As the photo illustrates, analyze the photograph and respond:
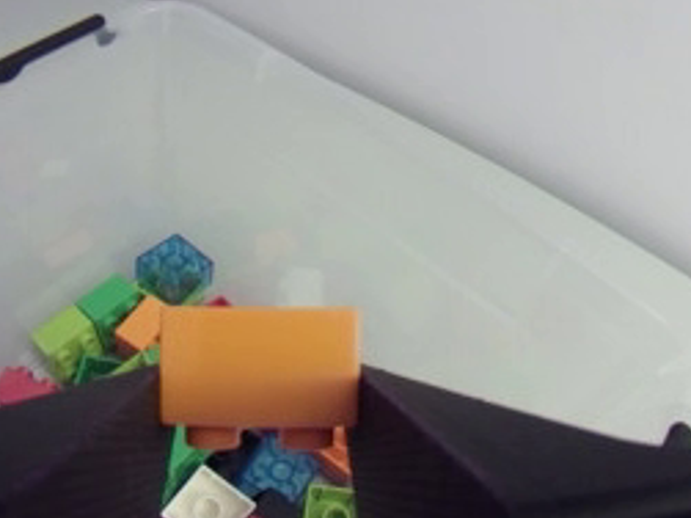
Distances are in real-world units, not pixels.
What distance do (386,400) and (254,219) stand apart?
209 mm

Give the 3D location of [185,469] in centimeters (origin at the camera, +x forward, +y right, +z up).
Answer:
(27.9, -7.3, -10.1)

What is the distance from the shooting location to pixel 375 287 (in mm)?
259

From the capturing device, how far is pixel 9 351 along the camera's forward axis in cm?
29.5

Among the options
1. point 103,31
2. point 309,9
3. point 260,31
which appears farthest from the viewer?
point 260,31

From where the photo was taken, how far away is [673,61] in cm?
39.4

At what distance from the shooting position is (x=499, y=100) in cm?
49.1

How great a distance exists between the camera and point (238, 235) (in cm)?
29.7

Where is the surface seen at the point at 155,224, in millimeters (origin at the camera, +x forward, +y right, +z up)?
(327, -102, 18)

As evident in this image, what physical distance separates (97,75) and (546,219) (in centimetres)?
35.9

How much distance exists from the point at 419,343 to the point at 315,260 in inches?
2.25

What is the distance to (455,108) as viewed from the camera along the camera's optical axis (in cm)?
51.7

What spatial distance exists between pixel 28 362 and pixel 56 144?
0.136 m

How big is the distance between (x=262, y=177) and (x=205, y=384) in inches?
7.11

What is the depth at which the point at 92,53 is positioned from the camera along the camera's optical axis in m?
0.241

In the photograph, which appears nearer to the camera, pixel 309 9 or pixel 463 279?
pixel 463 279

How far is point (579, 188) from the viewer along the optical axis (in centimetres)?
50.1

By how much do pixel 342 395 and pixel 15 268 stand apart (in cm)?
22.5

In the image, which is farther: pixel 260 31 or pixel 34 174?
pixel 260 31

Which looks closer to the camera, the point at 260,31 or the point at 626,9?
the point at 626,9

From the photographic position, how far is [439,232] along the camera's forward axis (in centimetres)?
22.8

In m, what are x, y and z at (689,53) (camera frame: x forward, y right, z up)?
(0.383, 0.251, 0.139)

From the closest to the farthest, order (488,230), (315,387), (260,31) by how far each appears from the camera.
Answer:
(315,387), (488,230), (260,31)
